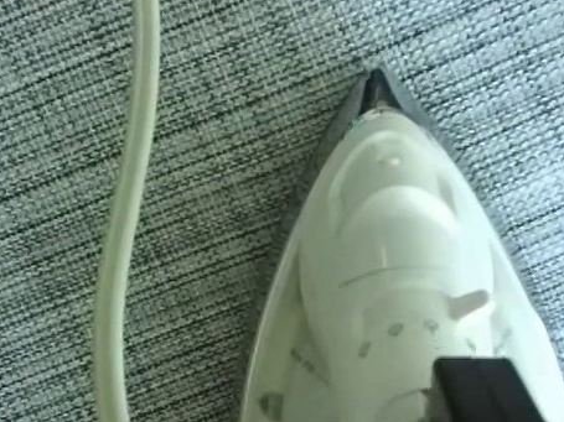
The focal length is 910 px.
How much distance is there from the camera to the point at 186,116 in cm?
30.1

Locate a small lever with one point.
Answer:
[469, 303]

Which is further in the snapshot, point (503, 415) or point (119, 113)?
point (119, 113)

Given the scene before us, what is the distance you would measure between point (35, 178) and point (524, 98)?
16.2 centimetres

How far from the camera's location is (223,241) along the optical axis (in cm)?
30.2

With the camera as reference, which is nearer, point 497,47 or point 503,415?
point 503,415

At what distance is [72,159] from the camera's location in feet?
0.996

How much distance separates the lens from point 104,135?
302mm

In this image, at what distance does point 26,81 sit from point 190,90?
53 mm

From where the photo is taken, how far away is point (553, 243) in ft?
0.974

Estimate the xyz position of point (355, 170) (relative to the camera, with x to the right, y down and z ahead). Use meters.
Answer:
(0.021, -0.011, 0.260)

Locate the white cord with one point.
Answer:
[114, 312]

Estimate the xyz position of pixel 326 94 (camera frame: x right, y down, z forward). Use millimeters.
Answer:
(15, -37, 299)

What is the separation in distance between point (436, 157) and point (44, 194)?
5.13 inches

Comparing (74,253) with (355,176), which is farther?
(74,253)

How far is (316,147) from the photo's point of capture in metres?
0.298

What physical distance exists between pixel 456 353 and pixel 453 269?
3.2cm

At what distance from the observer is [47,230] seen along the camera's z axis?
0.305 metres

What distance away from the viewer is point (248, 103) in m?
0.300
